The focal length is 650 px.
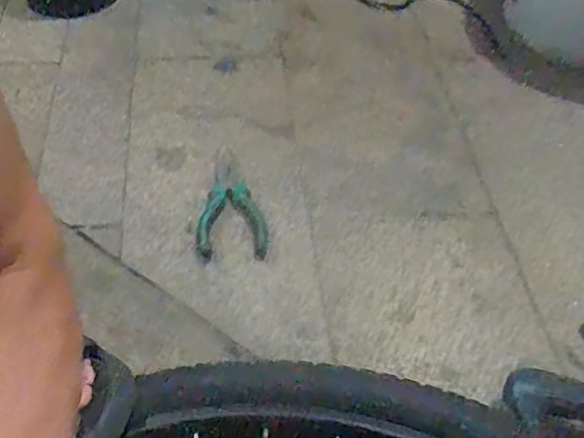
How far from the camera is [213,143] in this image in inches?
29.52

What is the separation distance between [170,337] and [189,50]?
45.5 cm

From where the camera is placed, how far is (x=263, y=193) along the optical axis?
0.695m

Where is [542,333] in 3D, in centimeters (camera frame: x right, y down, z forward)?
(22.3, 10.6, 61.6)

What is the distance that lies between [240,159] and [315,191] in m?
0.095

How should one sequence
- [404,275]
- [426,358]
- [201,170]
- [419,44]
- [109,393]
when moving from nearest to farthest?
[109,393]
[426,358]
[404,275]
[201,170]
[419,44]

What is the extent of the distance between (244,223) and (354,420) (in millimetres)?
253

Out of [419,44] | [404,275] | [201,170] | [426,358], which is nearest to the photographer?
[426,358]

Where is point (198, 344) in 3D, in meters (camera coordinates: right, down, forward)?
(-0.086, 0.115, 0.578)

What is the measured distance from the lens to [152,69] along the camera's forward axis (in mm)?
848

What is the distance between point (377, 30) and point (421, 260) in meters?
0.365

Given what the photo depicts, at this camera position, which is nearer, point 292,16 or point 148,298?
point 148,298

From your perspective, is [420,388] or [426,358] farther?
[426,358]

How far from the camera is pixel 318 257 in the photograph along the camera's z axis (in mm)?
656

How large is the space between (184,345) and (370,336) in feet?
0.551

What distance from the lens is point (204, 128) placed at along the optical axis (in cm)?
76.7

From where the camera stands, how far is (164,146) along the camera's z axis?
29.43 inches

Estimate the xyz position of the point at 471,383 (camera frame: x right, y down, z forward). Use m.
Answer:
(0.153, 0.143, 0.576)

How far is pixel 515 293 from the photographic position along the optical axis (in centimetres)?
64.7

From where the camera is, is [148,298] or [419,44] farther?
[419,44]

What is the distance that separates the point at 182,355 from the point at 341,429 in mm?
164

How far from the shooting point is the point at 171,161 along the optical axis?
0.727 m

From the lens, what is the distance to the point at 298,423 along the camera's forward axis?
49.2cm
